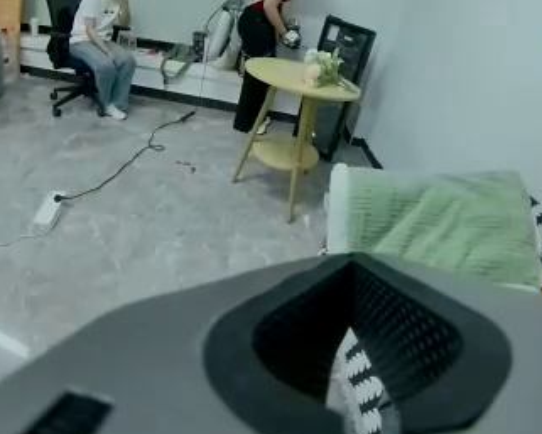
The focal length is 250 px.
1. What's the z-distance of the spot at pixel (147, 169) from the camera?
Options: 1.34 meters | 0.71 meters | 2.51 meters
1.34 meters
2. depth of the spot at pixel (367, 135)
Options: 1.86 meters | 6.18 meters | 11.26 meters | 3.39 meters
1.86 meters
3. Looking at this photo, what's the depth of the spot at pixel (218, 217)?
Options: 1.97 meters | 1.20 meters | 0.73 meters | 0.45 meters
1.20 meters
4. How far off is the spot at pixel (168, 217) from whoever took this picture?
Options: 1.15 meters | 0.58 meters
1.15 meters
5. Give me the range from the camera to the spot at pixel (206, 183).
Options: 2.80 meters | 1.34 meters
1.34 meters
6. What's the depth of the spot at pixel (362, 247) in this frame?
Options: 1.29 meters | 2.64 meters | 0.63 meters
0.63 meters
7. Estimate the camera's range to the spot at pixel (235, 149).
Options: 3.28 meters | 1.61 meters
1.61 meters
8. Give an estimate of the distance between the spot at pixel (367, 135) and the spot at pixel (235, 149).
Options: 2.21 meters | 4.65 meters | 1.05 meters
1.05 meters
